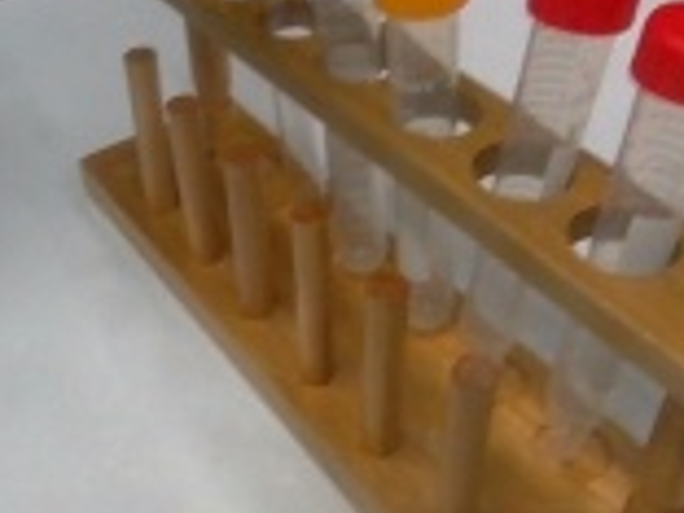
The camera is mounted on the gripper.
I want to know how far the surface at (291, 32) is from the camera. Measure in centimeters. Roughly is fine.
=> 28
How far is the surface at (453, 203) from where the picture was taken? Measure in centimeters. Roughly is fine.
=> 22
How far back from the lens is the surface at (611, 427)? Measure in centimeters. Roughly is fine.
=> 25
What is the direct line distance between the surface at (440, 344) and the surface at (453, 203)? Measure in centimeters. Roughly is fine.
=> 7
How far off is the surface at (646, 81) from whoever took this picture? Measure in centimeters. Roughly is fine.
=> 18
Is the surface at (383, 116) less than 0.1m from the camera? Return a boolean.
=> false
